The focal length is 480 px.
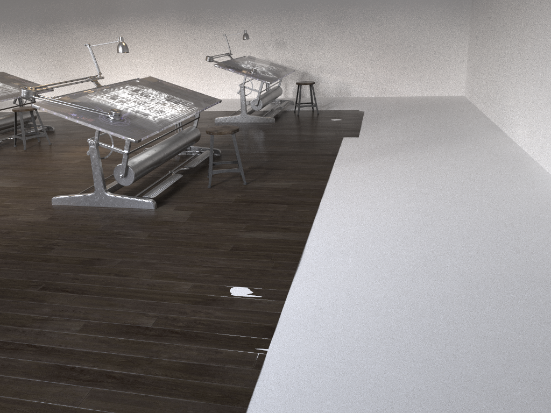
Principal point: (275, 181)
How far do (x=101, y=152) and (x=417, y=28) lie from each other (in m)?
6.22

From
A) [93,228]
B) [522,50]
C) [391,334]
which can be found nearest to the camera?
[391,334]

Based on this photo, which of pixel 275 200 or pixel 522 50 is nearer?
pixel 275 200

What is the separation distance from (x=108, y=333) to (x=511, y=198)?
126 inches

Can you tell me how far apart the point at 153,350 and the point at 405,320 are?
1.22 metres

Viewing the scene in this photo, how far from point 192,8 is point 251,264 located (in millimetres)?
8028

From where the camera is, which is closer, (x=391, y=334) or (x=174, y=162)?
(x=391, y=334)

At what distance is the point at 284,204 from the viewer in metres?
3.96

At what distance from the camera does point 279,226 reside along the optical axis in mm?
3519

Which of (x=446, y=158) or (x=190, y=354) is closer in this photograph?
(x=190, y=354)

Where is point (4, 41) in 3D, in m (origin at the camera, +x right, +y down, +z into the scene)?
(-6.19, -3.19, 10.87)

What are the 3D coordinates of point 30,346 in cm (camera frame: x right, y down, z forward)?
(-117, 79, 228)

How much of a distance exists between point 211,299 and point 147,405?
78cm

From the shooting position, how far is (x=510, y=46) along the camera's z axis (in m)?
5.94

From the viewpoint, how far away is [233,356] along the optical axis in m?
2.15

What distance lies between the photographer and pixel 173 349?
7.27 feet

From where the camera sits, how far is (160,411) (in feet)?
6.09

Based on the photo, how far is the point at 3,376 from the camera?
2.08m

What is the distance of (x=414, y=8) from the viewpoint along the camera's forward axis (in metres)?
8.87

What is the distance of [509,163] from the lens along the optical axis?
4806 mm

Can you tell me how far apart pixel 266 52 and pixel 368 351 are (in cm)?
830

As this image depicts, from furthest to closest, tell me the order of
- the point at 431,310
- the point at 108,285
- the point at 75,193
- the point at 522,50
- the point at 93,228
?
the point at 522,50, the point at 75,193, the point at 93,228, the point at 108,285, the point at 431,310

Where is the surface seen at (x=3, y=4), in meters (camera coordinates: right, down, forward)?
(-6.05, -3.94, 10.60)
